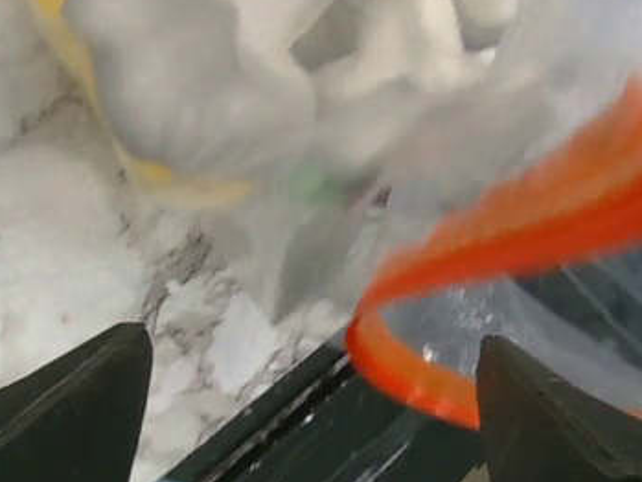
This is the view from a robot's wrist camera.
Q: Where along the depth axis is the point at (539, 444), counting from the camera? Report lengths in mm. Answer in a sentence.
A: Relative to the camera, the point at (539, 444) sits at a depth of 102 millimeters.
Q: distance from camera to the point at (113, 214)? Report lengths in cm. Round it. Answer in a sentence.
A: From where the picture was taken, the point at (113, 214) is about 28 centimeters away.
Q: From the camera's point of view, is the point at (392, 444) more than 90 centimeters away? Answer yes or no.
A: No
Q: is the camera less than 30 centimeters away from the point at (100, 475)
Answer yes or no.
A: Yes
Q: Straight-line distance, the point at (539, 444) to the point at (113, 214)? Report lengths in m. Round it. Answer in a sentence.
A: Going straight from the point at (539, 444) to the point at (113, 214) covers 0.22 meters.
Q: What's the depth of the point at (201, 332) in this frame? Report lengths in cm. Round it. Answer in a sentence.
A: The distance from the camera to the point at (201, 332) is 32 centimeters.
